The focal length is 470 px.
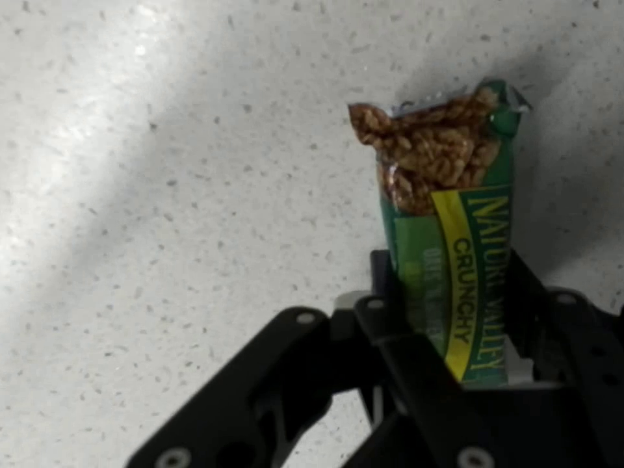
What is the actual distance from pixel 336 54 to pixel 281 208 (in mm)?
57

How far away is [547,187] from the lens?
0.544ft

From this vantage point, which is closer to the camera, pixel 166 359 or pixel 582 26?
pixel 582 26

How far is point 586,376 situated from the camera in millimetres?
84

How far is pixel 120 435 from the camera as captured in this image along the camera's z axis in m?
0.218

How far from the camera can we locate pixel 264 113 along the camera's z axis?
16.5cm

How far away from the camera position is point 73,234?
0.186 metres

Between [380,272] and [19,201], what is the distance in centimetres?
13.4

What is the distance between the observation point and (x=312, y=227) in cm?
17.8

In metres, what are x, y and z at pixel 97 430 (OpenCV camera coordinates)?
(-0.093, 0.086, 0.218)

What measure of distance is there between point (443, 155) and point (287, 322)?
61mm

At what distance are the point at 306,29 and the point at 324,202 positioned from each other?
59mm

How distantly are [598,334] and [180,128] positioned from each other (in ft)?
0.463

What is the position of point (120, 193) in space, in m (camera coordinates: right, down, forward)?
(-0.069, -0.015, 0.179)

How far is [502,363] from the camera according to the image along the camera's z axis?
15.0 centimetres

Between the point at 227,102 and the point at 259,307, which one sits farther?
the point at 259,307

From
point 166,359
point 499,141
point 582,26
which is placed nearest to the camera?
point 499,141

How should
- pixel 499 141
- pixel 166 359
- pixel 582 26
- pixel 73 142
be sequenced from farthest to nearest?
pixel 166 359, pixel 73 142, pixel 582 26, pixel 499 141

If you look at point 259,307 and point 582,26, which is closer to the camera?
point 582,26

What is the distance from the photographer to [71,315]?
0.198 meters

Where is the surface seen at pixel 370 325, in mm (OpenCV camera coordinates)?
(14, 22, 115)

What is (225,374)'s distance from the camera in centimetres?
10.1

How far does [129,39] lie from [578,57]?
0.148 metres
